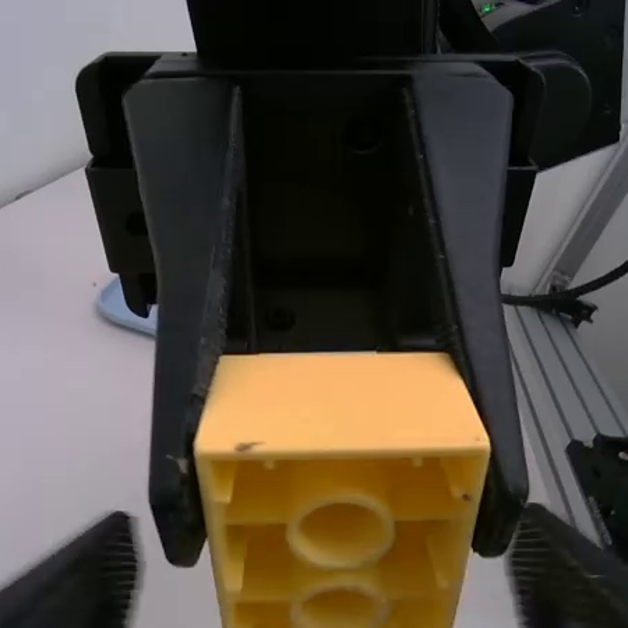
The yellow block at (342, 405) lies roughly 1.6 in from the fingertips.
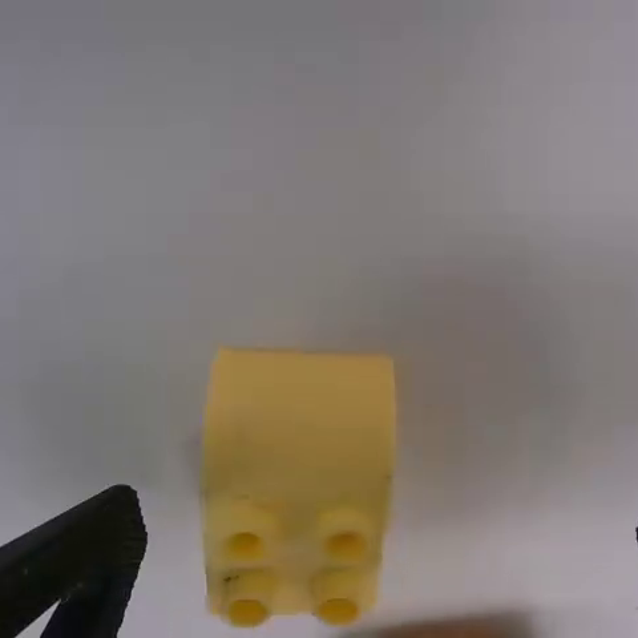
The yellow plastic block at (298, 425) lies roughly 1.1 in from the fingertips.
